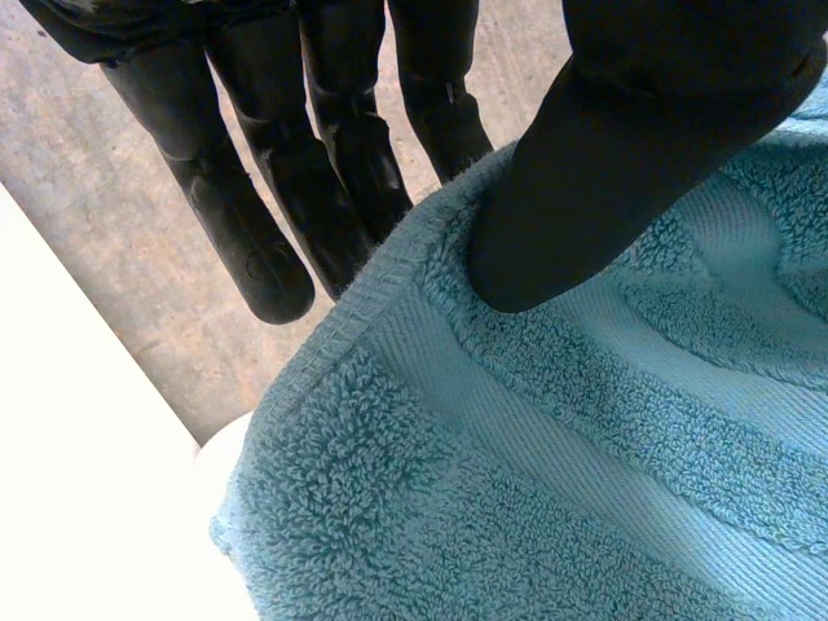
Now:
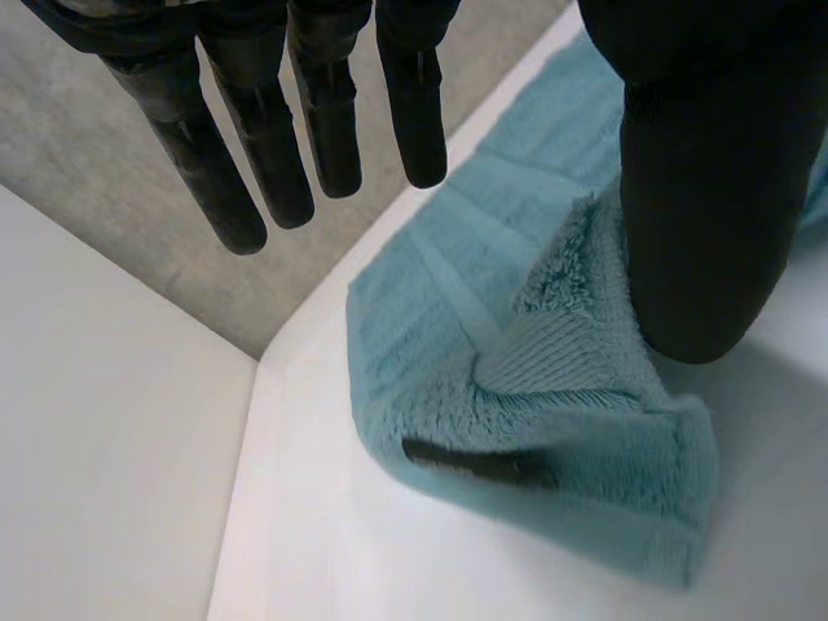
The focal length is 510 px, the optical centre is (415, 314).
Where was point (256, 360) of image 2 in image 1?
[199, 444]
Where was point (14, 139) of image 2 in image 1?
[58, 181]
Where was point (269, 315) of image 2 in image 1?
[228, 404]
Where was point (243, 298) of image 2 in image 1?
[210, 381]
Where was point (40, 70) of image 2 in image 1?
[109, 136]
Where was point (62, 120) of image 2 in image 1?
[109, 180]
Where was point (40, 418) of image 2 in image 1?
out of view
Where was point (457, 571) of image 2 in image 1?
out of view
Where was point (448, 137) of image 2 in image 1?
hidden
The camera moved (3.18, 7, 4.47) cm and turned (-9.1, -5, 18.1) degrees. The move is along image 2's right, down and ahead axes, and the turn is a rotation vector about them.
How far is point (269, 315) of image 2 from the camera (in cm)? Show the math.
Same point in image 1: (228, 404)
Lens distortion: small
Without the rotation = (228, 404) rotated by (9.1, 5, -18.1) degrees = (303, 366)
Parallax in y = 366 - 315 = 51 px
Pixels from centre = 366 - 314 = 52 px
Depth = (focal length * move down - pixels from centre * move ahead) / parallax = (510 * 7 - 52 * 4.47) / 51 = (3570 - 232.44) / 51 = 3337.56 / 51 = 65.4 cm
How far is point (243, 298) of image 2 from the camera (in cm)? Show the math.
Same point in image 1: (210, 381)
Lens distortion: small
Without the rotation = (210, 381) rotated by (9.1, 5, -18.1) degrees = (279, 351)
Parallax in y = 351 - 298 = 53 px
Pixels from centre = 351 - 314 = 37 px
Depth = (focal length * move down - pixels from centre * move ahead) / parallax = (510 * 7 - 37 * 4.47) / 53 = (3570 - 165.39) / 53 = 3404.61 / 53 = 64.2 cm
